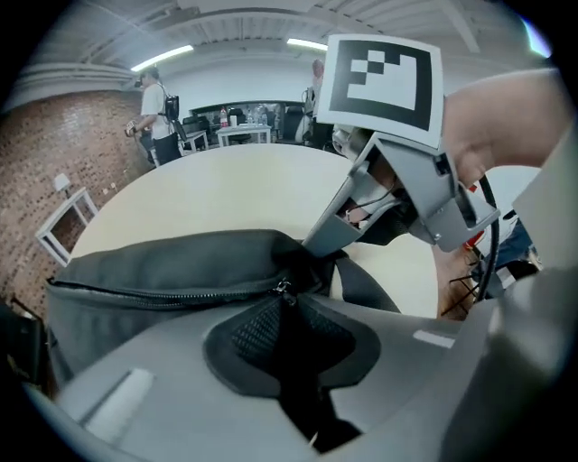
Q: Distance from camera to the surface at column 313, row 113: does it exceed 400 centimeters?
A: no
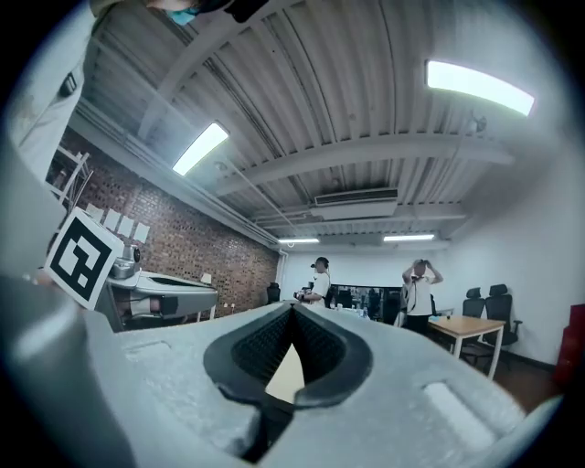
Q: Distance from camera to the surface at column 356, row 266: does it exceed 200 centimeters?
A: yes
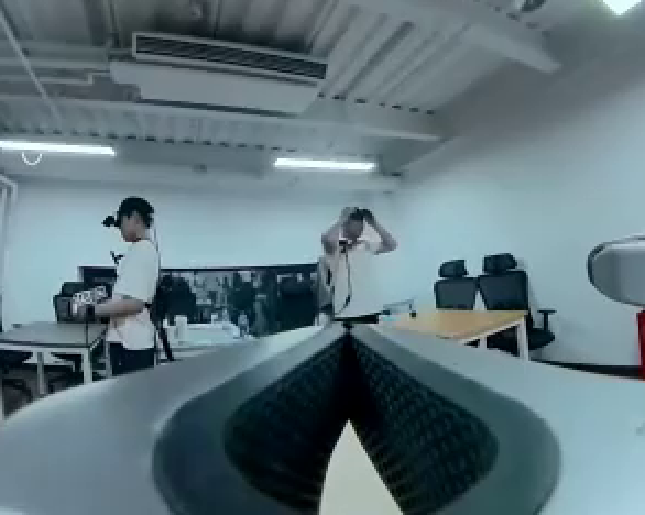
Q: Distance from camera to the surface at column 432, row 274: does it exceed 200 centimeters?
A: yes
